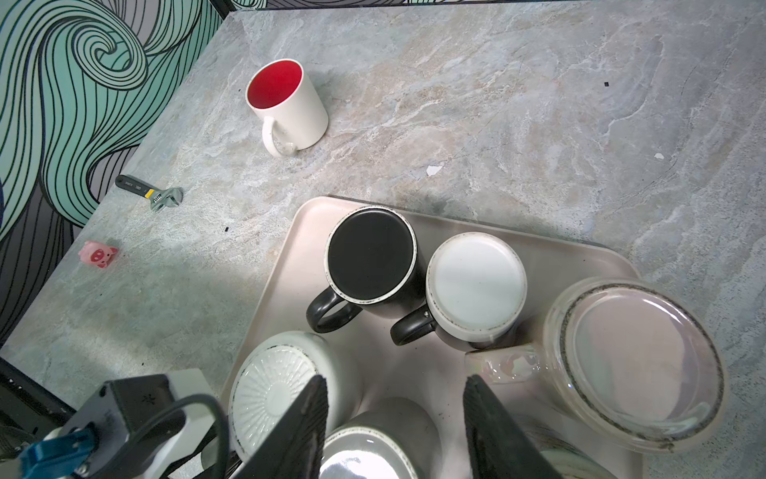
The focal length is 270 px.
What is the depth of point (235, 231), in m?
0.382
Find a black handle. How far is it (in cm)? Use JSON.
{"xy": [414, 327], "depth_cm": 22.3}
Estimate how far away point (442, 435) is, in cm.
24.5
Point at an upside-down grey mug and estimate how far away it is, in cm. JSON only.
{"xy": [373, 448], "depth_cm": 15.5}
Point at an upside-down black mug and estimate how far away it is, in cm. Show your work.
Position in the image: (371, 252)
Endpoints: (350, 212), (369, 311)
Span in the image = sqrt((369 - 350)^2 + (311 - 212)^2) = 101 px
Physical span: about 8.0 cm
Distance from the camera = focal length * physical span / span in the image = 270 * 8.0 / 101 = 21.4 cm
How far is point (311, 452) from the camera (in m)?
0.075
